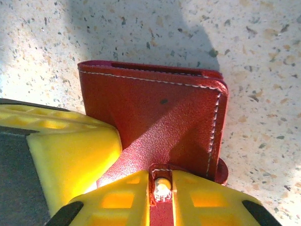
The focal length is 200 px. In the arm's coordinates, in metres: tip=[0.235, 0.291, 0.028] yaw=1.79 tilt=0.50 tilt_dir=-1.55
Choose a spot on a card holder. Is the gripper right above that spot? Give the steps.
Card holder: pixel (158, 115)
Going straight down, the gripper lands at: (161, 180)
Gap right in the image ≈ -0.002 m
Gap up in the image ≈ 0.031 m
Image right, in the arm's axes = (cos(yaw), sin(yaw)) = (cos(1.79), sin(1.79)) = (-0.217, 0.976)
Image up, in the arm's axes = (-sin(yaw), cos(yaw)) = (-0.976, -0.217)
Move = gap right × image right + gap up × image up = -0.002 × (-0.217, 0.976) + 0.031 × (-0.976, -0.217) = (-0.030, -0.009) m
Target = tip + move = (0.235, 0.291) + (-0.030, -0.009) = (0.205, 0.282) m
Length of the move = √((-0.030)² + (-0.009)²) = 0.031 m
Lined up (within 0.02 m)? 0.031 ≥ 0.02, so no
